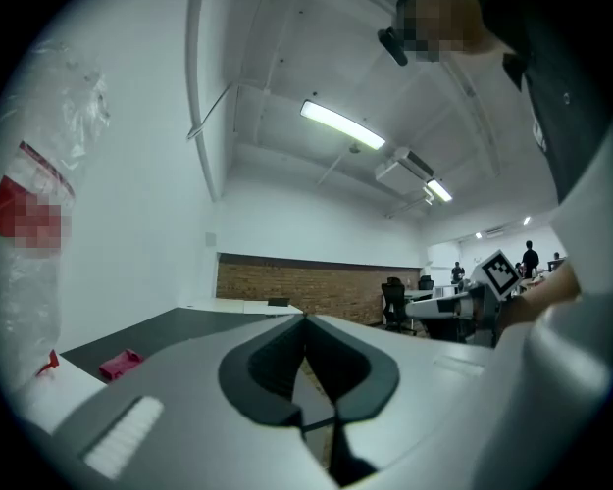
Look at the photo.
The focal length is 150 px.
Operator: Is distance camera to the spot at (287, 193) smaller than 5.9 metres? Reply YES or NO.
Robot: YES.
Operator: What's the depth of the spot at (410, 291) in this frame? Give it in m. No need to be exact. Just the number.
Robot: 2.9
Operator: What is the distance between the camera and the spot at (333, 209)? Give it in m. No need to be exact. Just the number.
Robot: 2.7
